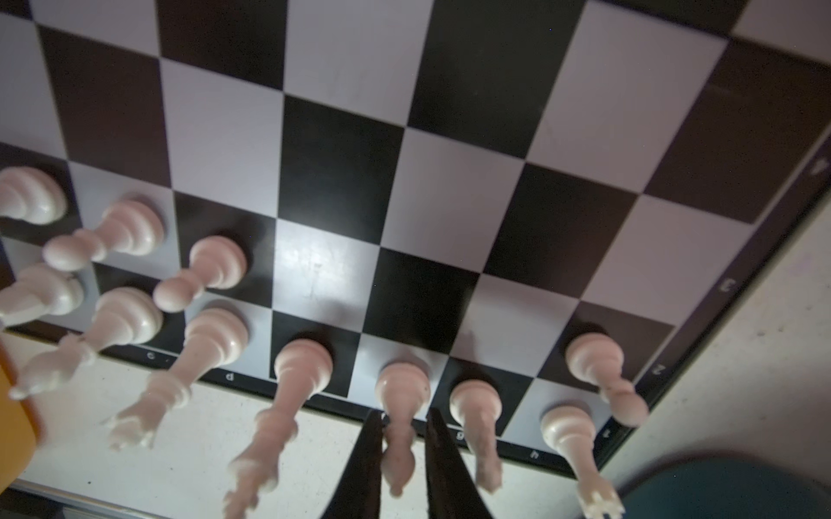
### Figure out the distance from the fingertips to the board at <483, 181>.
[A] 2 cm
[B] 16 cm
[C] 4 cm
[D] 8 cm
[D]

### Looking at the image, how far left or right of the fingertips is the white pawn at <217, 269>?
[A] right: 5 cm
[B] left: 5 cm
[B]

